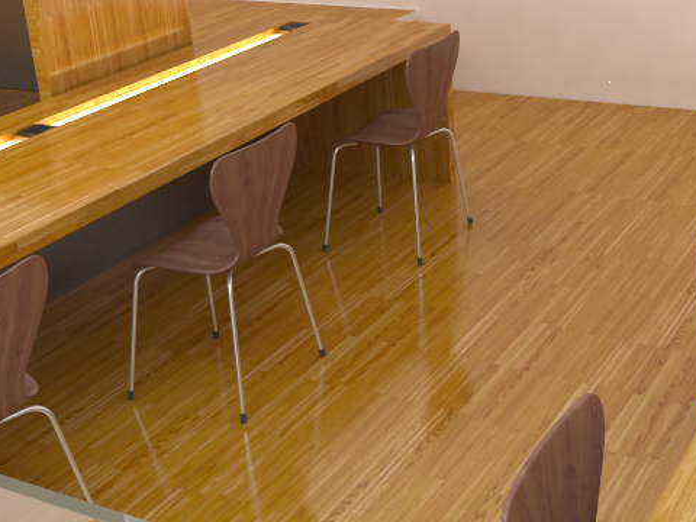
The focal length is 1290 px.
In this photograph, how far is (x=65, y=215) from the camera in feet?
10.1

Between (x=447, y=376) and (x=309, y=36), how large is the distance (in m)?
1.72

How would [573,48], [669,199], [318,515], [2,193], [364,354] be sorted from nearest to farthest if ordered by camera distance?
[318,515], [2,193], [364,354], [669,199], [573,48]

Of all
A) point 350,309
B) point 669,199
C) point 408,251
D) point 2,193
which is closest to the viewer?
point 2,193

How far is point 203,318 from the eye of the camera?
3.97 metres

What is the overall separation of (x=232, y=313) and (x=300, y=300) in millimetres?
780

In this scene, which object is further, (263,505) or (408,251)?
(408,251)

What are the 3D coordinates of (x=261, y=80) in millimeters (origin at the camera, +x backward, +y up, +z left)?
(-4172, 570, 270)

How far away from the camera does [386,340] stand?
373 cm

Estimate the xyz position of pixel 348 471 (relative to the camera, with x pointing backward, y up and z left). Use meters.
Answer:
(-3.07, -0.51, 0.00)

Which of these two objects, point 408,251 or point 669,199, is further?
point 669,199

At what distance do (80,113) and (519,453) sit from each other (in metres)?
1.78

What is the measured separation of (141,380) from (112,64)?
1.27 meters

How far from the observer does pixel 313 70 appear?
4.26 metres

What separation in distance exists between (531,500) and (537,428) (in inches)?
58.7

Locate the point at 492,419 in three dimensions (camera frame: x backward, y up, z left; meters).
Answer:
(-3.25, -0.41, -0.37)

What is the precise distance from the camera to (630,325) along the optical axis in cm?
371

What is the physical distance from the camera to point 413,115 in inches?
177

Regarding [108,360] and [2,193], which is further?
[108,360]

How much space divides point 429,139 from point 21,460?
2.28 metres

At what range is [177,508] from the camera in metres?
2.98

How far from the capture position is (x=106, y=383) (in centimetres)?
360

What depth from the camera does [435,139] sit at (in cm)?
496
